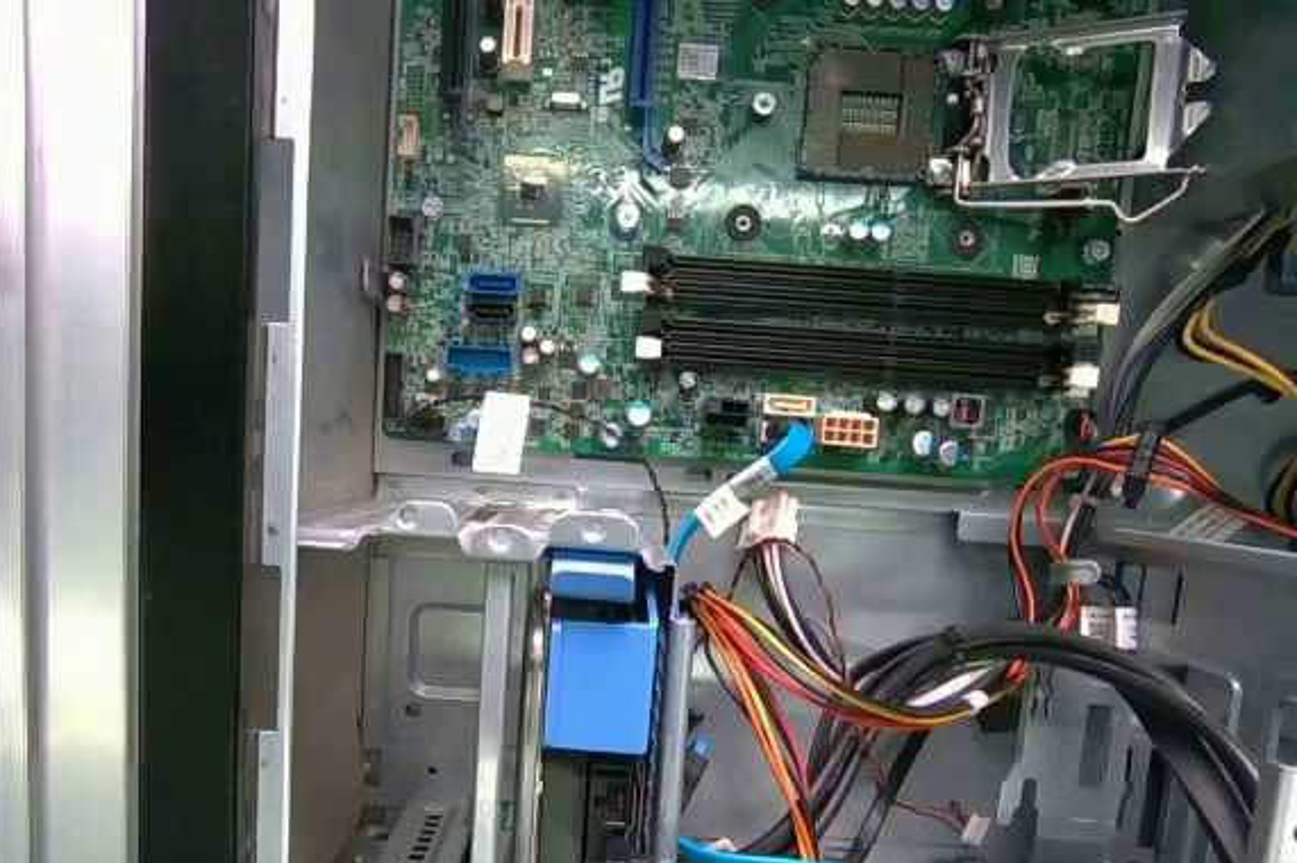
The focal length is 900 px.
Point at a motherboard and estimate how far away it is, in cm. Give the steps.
Pixel: (678, 228)
Edge pixels: (388, 197), (1114, 243)
Size in the image = √((1114 − 388)² + (243 − 197)²) = 727 px
Physical size ≈ 24.3 cm
Depth = focal length × physical size ÷ size in the image = 900 × 24.3 ÷ 727 = 30.1 cm
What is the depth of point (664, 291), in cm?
29.6
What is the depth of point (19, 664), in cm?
34.7
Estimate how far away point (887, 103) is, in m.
0.294
